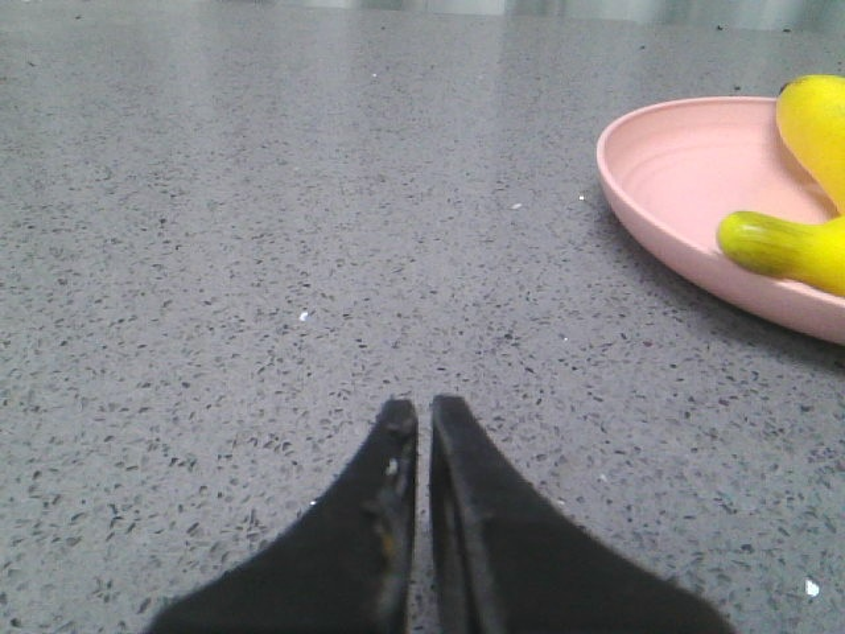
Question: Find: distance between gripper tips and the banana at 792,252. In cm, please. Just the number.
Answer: 14.1

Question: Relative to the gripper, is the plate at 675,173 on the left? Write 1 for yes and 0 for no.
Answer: 0

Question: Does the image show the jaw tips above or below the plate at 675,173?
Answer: below

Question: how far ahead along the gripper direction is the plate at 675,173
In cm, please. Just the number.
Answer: 21.3

